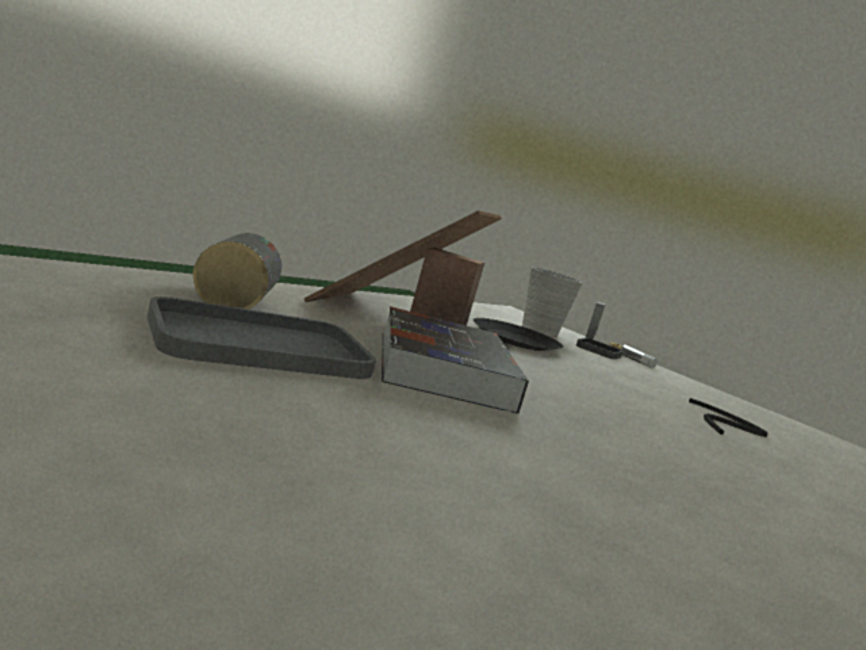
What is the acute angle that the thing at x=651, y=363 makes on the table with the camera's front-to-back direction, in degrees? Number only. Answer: 38
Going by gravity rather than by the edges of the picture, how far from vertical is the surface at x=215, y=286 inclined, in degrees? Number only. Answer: 0
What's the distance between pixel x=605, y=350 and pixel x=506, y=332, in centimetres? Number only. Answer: 17.0
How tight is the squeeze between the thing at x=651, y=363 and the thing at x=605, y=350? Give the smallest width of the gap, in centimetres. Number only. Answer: 0.8
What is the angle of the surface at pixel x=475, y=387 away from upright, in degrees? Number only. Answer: 0
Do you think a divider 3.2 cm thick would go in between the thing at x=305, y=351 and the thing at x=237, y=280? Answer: No
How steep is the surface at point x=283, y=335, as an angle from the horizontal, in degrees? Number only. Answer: 1
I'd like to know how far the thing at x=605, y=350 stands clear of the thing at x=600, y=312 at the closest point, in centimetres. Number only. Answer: 1.3
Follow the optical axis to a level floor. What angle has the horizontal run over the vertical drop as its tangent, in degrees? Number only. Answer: 79
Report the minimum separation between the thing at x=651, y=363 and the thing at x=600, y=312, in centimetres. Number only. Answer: 5.3
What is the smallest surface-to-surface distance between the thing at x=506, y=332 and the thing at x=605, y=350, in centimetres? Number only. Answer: 7.9
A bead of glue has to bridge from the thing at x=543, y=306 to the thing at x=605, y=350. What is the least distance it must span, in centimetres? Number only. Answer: 3.7
